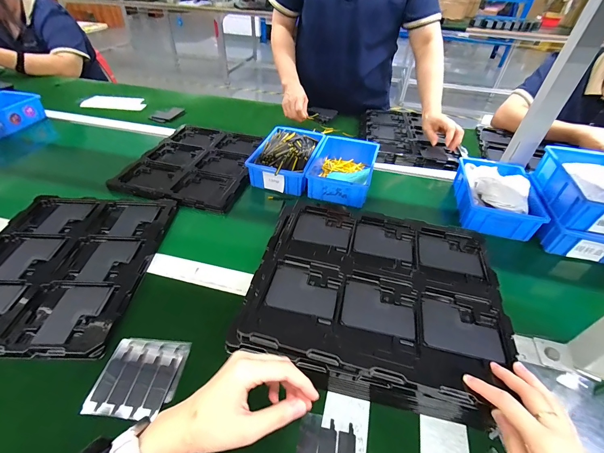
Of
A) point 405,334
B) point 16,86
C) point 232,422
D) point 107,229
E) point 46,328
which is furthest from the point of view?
point 16,86

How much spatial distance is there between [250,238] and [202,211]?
13.7cm

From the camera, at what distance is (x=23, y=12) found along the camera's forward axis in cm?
122.8

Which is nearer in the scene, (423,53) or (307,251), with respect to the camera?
(307,251)

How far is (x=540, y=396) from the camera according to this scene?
28.6 centimetres

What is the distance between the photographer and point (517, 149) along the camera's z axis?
669 mm

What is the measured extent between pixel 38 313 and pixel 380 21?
1.021 metres

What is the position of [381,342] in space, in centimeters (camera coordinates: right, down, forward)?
(9.5, 13.8, 35.3)

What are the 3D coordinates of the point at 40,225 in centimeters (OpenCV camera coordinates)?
(-48.1, -0.1, 54.3)

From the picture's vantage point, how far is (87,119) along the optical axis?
946 millimetres

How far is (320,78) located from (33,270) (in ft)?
3.032

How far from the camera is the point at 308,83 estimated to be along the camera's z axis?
40.54 inches

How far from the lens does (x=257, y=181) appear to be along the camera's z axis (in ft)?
2.177

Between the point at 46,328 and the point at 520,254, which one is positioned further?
the point at 520,254

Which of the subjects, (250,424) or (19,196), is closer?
(250,424)

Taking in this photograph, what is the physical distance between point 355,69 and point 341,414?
917 millimetres

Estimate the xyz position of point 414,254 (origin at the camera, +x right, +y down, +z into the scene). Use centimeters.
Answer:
(17.4, 4.4, 45.7)

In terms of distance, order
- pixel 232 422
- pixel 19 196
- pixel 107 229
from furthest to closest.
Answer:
pixel 19 196 → pixel 107 229 → pixel 232 422

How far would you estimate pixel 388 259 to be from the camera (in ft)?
1.482

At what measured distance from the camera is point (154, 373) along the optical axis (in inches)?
14.53

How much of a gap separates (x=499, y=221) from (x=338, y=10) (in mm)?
700

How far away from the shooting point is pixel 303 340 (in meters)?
0.343

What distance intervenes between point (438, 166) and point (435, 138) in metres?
0.082
